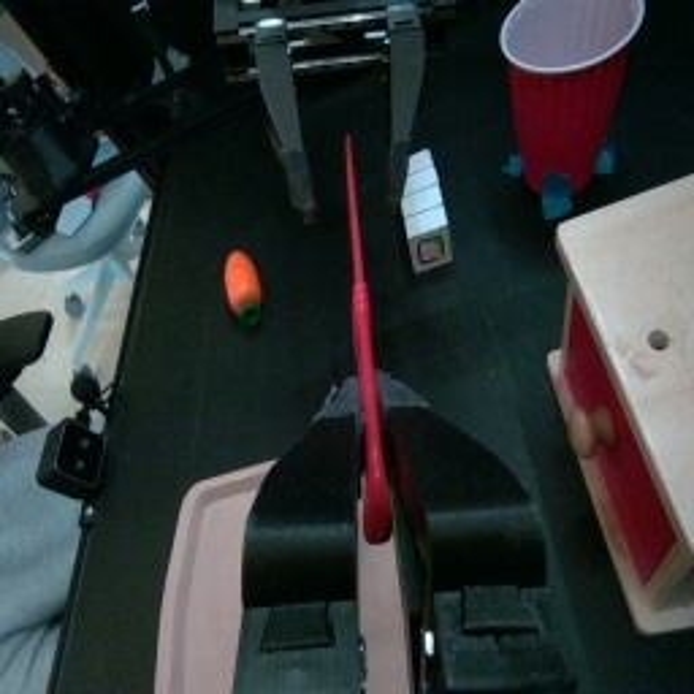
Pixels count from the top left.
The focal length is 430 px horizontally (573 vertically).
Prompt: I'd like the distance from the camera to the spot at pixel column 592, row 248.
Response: 9.4 inches

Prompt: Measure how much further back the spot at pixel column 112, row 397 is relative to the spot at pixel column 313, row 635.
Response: 15.7 inches

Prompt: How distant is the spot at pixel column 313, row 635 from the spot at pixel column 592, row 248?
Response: 9.2 inches

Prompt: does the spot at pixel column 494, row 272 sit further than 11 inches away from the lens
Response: yes

